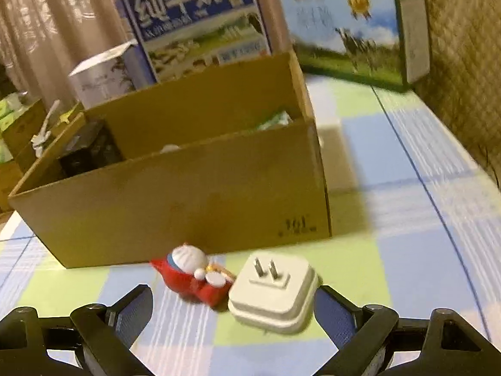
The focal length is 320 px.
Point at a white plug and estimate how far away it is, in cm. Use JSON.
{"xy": [271, 295], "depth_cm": 23.8}
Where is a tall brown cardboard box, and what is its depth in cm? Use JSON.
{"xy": [237, 186], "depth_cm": 26.4}
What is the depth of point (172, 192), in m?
0.272
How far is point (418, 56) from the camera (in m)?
0.449
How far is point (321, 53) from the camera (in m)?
0.566
